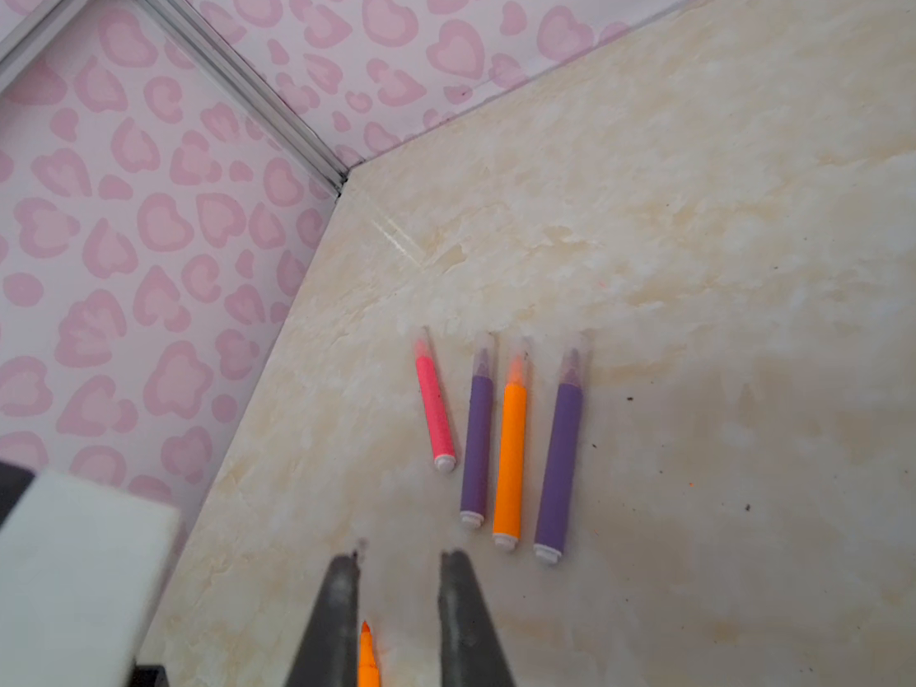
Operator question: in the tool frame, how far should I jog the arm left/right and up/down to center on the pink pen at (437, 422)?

The sideways and vertical offset from the gripper's axis to the pink pen at (437, 422) is 37 mm right and 188 mm down.

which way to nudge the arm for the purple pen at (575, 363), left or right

Looks like right.

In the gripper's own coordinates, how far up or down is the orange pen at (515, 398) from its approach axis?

The gripper's vertical error to the orange pen at (515, 398), expressed in its own frame, is 151 mm down.

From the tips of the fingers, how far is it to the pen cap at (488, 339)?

The gap is 346 mm.

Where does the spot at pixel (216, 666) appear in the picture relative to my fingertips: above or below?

The spot at pixel (216, 666) appears below the fingertips in the picture.

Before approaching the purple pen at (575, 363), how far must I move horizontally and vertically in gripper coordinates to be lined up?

Move the gripper 123 mm right and 124 mm down.

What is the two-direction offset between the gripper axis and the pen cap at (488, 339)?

The alignment correction needed for the pen cap at (488, 339) in the tool frame is 79 mm right and 149 mm down.

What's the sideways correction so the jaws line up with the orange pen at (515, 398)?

Close to 86 mm right.

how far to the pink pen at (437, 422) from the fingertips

I estimate 321 mm.

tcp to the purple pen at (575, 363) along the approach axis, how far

About 236 mm, forward only.

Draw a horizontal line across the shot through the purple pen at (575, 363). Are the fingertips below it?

Yes.

